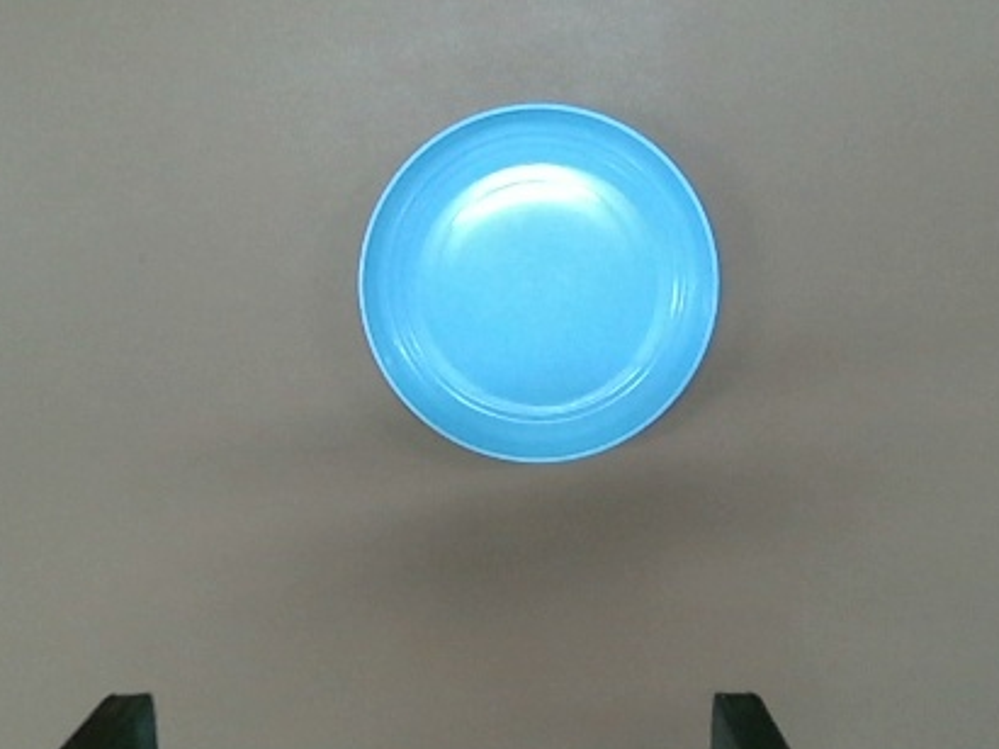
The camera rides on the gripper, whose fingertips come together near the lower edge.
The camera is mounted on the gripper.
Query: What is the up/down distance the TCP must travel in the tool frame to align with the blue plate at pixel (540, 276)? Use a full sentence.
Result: In the tool frame, the up-or-down offset from the tool line to the blue plate at pixel (540, 276) is 7.6 centimetres up.
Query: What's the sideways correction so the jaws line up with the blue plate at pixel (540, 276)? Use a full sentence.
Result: The side-to-side move that centers the gripper on the blue plate at pixel (540, 276) is 3.5 centimetres right.
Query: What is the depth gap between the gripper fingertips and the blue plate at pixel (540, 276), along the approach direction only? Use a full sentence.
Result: Moving straight along its axis, the tool tip reaches the level of the blue plate at pixel (540, 276) after 38.0 centimetres.
